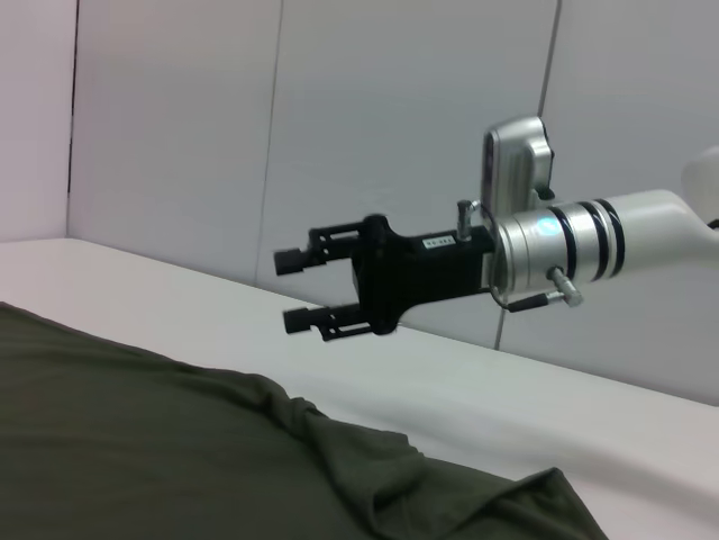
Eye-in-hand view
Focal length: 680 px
Range to the spot at [132, 204] (centimeters)? A rough figure will do. Reply in plain English.
Estimated at 112 cm.
What's the straight distance from the spot at [271, 493] over to the spot at [208, 66] (centimeters)? A rough figure will do. Reply in plain English.
I get 74 cm.
how far between the spot at [32, 441] and the spot at [24, 519]
In centimeters, please. A rough figure will do. Reply in plain English.
Best guess: 10 cm.
Along the camera's optical axis, how much farther is the spot at [208, 66] than the spot at [271, 493] (centimeters)? A rough figure will do. Reply in plain English.
Depth difference is 55 cm.
What's the depth of the spot at [32, 441] in this frame (centimeters)? A rough figure will do. Reply in plain English.
It's roughly 49 cm from the lens.
Which is nearer in depth, the spot at [24, 519] or the spot at [164, 271]? Reply in plain English.
The spot at [24, 519] is closer.
I'm wondering how far the spot at [164, 271] is from the spot at [132, 204]. In centimeters, please. A rough figure will do. Reply in plain English.
They're about 15 cm apart.
